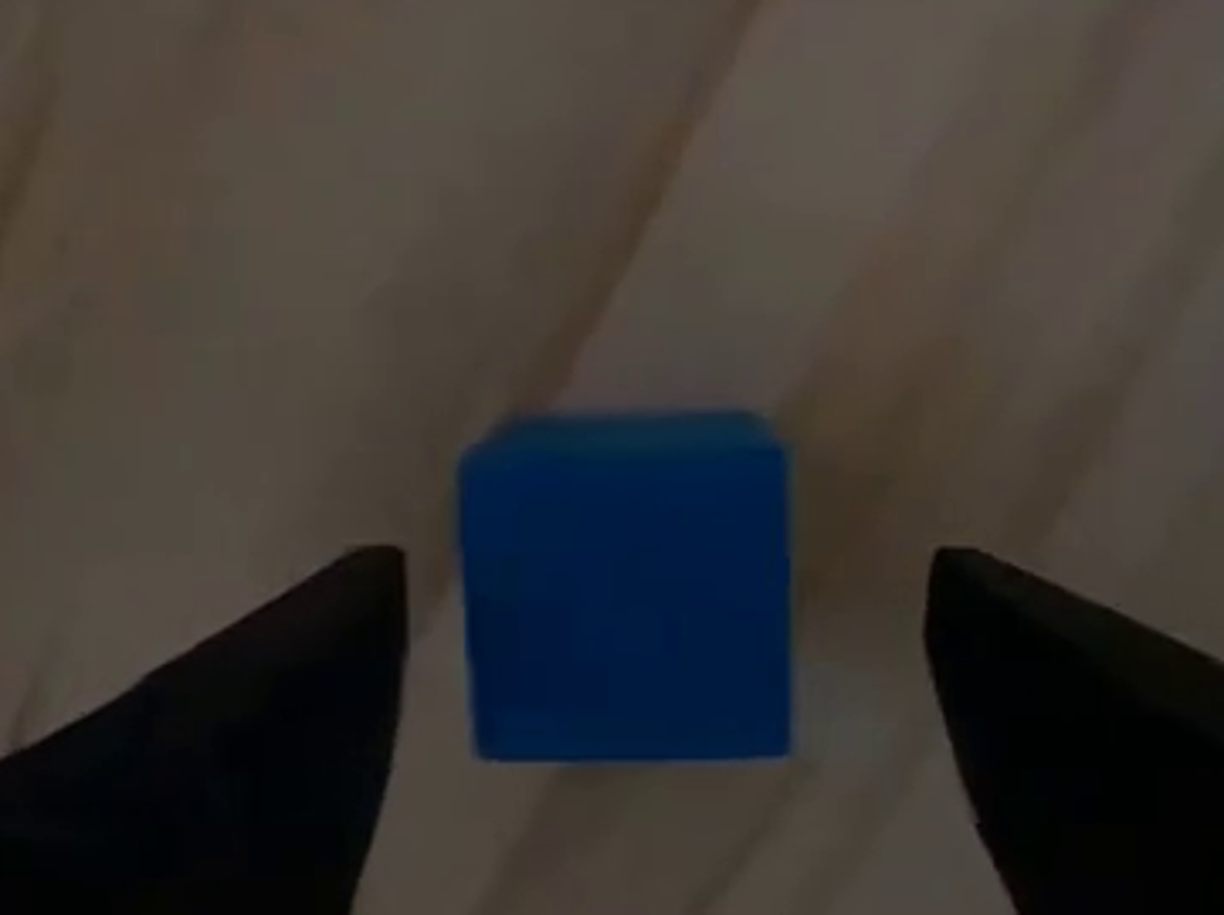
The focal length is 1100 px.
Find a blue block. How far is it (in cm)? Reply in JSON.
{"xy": [622, 506], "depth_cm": 9.3}
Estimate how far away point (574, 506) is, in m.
0.094
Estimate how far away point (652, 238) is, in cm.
12.3
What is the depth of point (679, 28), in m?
0.120
